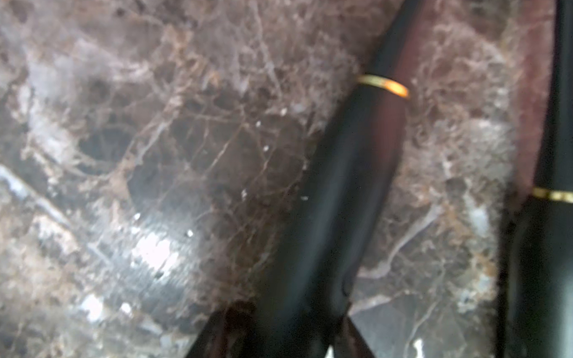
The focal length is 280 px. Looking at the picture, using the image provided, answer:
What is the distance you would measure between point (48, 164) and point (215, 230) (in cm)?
5.5

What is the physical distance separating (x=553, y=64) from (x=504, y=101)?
1.4cm

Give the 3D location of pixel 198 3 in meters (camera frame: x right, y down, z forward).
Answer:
(-0.026, -0.049, 0.081)

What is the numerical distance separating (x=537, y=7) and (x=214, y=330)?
0.450 feet

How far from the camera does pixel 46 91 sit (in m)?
0.081

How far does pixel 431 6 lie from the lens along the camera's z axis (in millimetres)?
87

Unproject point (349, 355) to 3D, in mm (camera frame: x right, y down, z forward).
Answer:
(16, 43, 76)

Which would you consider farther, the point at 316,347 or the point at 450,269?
the point at 450,269

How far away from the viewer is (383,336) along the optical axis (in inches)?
4.10

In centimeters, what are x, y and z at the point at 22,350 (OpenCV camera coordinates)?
(-8.8, 5.3, 9.4)

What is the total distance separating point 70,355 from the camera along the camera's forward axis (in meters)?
0.095

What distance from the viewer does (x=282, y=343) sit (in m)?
0.076

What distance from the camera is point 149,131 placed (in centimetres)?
8.6

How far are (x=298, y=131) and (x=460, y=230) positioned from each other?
6.4 centimetres

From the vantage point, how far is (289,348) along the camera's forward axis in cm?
7.6

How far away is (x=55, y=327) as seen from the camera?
0.306ft

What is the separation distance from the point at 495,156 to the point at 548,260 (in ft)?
0.104

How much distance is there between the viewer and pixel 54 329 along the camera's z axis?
0.306 feet

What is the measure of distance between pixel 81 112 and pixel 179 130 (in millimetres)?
30
